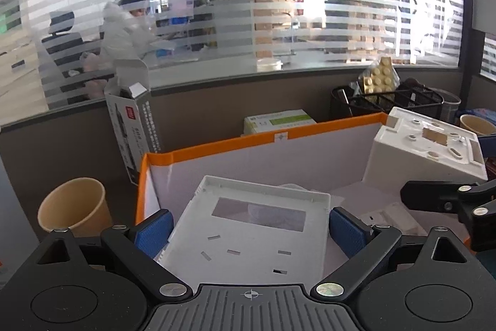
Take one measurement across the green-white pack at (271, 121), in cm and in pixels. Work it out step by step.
Actual size ≈ 9.8 cm
Edges: (243, 126), (309, 115)
Size in the image = sqrt((309 - 243)^2 + (126 - 115)^2) = 67 px
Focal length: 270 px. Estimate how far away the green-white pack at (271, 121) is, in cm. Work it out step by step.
Distance = focal length * actual size / size in the image = 270 * 9.8 / 67 = 39.5 cm
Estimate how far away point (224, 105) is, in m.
0.38
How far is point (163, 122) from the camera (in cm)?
36.4
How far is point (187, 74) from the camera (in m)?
0.35
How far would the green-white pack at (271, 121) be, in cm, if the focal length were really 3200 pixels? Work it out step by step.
Distance = focal length * actual size / size in the image = 3200 * 9.8 / 67 = 468.1 cm
